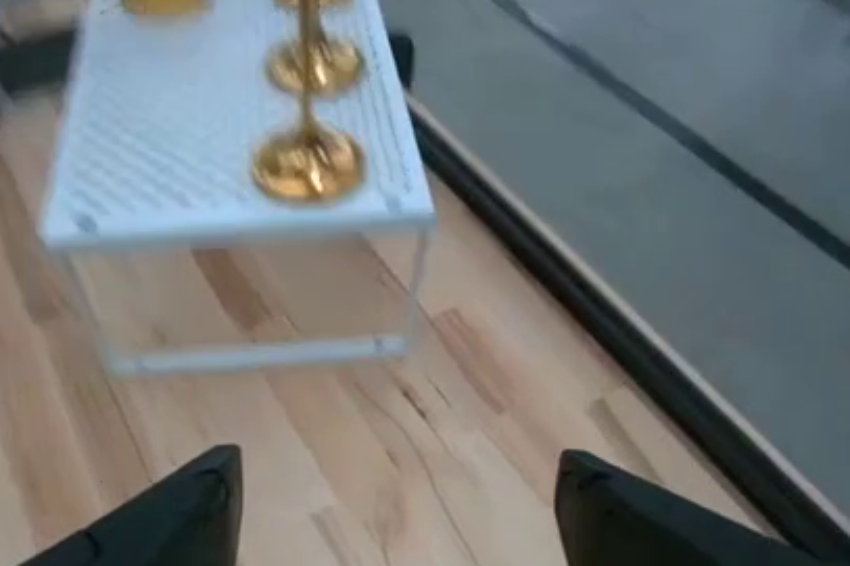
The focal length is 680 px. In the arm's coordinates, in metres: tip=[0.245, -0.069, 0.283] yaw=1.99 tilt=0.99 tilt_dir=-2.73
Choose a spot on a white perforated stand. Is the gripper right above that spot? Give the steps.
White perforated stand: at (176, 105)
Spot straight below the gripper: below the picture
Error right in the picture ≈ -0.112 m
Error up in the picture ≈ 0.340 m
Picture right, in the arm's axes = (cos(yaw), sin(yaw)) = (cos(1.99), sin(1.99)) = (-0.407, 0.913)
Picture up, in the arm's axes = (-sin(yaw), cos(yaw)) = (-0.913, -0.407)
Move = error right × picture right + error up × picture up = -0.112 × (-0.407, 0.913) + 0.340 × (-0.913, -0.407) = (-0.265, -0.241) m
New position = tip + move = (0.245, -0.069) + (-0.265, -0.241) = (-0.020, -0.310) m
Distance to move = √((-0.265)² + (-0.241)²) = 0.358 m
Lined up (within 0.02 m)? 0.358 ≥ 0.02, so no
